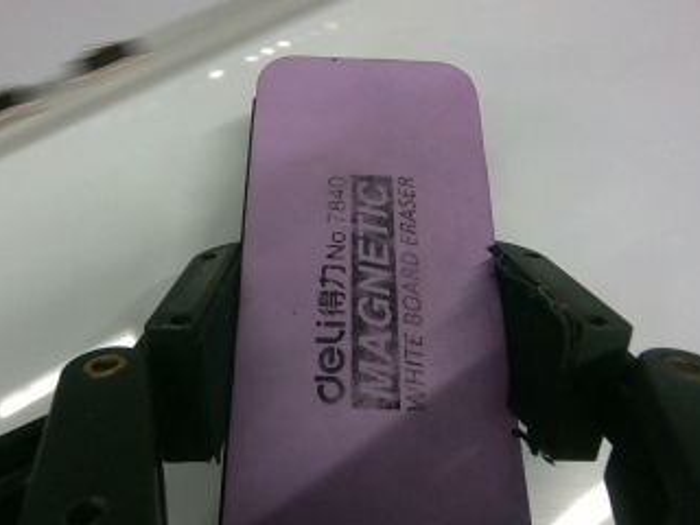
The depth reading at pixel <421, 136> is 9.7 cm.
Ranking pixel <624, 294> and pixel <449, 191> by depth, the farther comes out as pixel <624, 294>.
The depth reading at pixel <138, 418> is 5.0 cm.
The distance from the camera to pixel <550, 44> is 15.6 cm.
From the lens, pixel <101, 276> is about 11.6 cm away.
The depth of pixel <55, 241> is 11.8 cm.
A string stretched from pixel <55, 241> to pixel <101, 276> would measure 1.6 cm.
